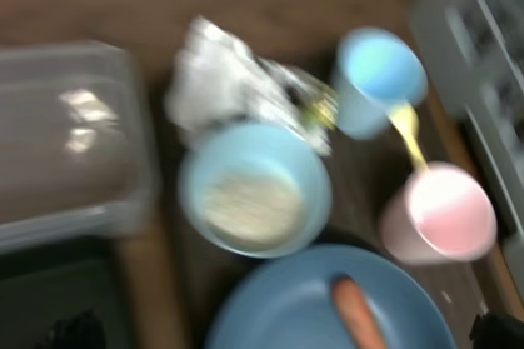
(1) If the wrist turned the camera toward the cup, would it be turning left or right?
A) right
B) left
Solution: A) right
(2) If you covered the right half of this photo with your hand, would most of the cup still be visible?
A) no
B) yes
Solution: A) no
